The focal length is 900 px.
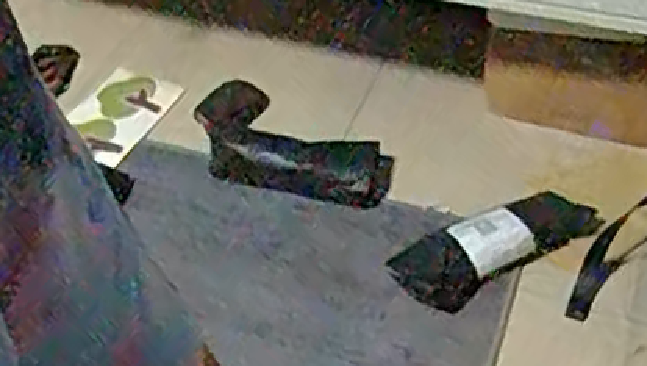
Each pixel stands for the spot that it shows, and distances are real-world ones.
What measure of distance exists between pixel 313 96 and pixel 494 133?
1.197 feet

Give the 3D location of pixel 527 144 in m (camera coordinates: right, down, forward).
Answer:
(0.343, -0.065, 1.527)

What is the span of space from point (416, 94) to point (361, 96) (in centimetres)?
11.4

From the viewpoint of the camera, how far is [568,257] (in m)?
1.351

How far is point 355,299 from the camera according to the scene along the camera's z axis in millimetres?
1307

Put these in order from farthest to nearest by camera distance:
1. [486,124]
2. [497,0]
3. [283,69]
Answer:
[283,69] → [486,124] → [497,0]

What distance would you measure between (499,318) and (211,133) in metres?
0.544

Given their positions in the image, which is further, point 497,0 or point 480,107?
point 480,107

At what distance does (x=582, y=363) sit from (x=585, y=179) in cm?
31.3

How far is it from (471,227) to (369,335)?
0.740 feet

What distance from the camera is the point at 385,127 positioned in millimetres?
1688

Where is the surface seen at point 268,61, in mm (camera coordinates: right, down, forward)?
(-108, -237, 1750)

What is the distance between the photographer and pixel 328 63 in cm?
171.5

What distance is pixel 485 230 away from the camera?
1328mm

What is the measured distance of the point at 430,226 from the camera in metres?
1.374

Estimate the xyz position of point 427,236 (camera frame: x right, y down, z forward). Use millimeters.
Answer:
(155, 80, 1358)

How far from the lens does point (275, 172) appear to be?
4.710 ft

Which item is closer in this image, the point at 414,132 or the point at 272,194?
the point at 272,194

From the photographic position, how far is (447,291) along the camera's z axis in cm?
129.9

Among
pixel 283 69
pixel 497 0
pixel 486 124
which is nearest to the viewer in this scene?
pixel 497 0

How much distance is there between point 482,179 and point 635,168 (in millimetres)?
263

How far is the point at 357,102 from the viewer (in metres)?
1.705

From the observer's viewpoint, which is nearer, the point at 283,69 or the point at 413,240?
the point at 413,240
